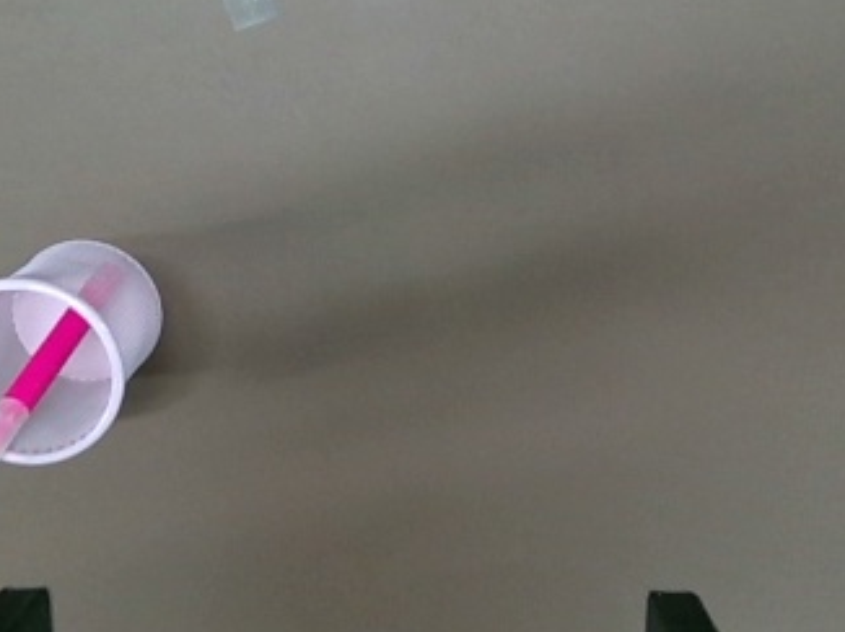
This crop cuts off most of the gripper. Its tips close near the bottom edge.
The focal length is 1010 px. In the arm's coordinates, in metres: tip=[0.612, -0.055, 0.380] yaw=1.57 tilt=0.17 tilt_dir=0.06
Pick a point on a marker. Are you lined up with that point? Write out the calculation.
Marker: at (47, 363)
Spot straight below the gripper: (390, 170)
Gap right in the image ~ -0.168 m
Gap up in the image ~ -0.079 m
Image right, in the arm's axes = (cos(yaw), sin(yaw)) = (cos(1.57), sin(1.57)) = (0.001, 1.000)
Image up, in the arm's axes = (-sin(yaw), cos(yaw)) = (-1.000, 0.001)
Move = gap right * image right + gap up * image up = -0.168 * (0.001, 1.000) + (-0.079) * (-1.000, 0.001) = (0.079, -0.168) m
New position = tip + move = (0.612, -0.055) + (0.079, -0.168) = (0.691, -0.223) m
Length of the move = sqrt(0.079**2 + (-0.168)**2) = 0.186 m
Lined up (within 0.02 m)? 0.186 >= 0.02, so no
